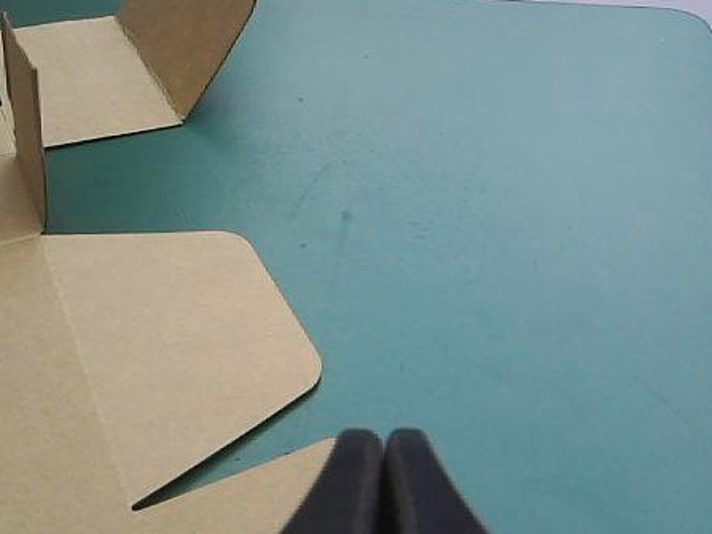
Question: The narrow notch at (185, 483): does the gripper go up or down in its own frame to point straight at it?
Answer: Go down.

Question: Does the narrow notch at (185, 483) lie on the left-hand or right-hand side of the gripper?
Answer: Left, as far as I can tell.

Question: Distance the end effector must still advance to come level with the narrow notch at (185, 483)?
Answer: 160mm or so.

